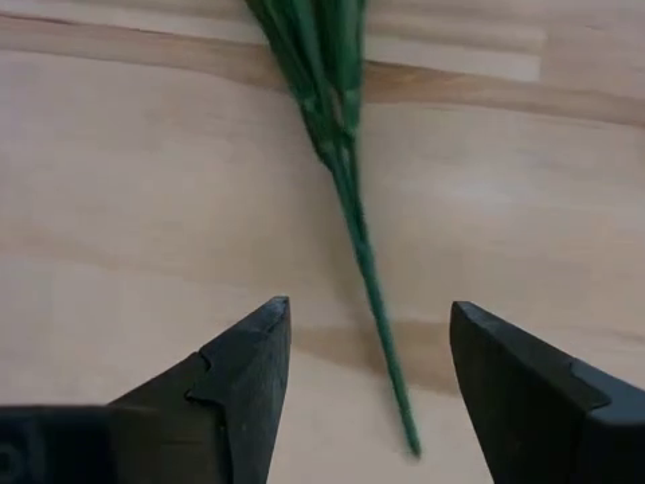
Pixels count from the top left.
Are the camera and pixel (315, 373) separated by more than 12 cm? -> yes
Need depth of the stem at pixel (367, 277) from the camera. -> 16.4 cm
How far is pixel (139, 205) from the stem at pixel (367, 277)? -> 9.0 cm
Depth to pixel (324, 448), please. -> 17.6 cm
